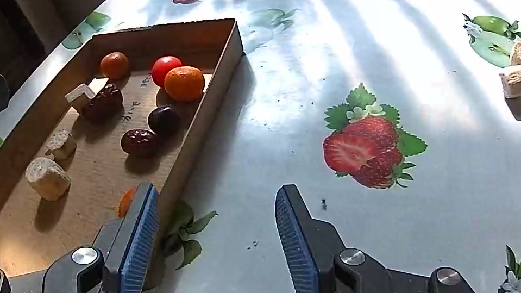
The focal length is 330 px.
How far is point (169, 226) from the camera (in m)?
0.216
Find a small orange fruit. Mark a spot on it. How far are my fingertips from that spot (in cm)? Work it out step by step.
Where the fingertips would meet: pixel (217, 197), depth ≈ 12.9 cm
Small orange fruit: pixel (185, 81), depth ≈ 28.3 cm
Ahead = object depth - fingertip depth = 28.3 - 12.9 = 15.4 cm
Right of the fingertips ≈ -2.6 cm
Down from the fingertips ≈ -5.6 cm
Straight-line distance = √(ahead² + right² + down²) = √(15.4² + (-2.6)² + (-5.6)²) = 16.6 cm
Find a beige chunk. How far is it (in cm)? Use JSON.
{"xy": [43, 175], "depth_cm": 24.4}
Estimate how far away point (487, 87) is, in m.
0.204
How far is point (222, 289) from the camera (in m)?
0.173
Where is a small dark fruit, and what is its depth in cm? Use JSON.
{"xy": [164, 118], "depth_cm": 26.8}
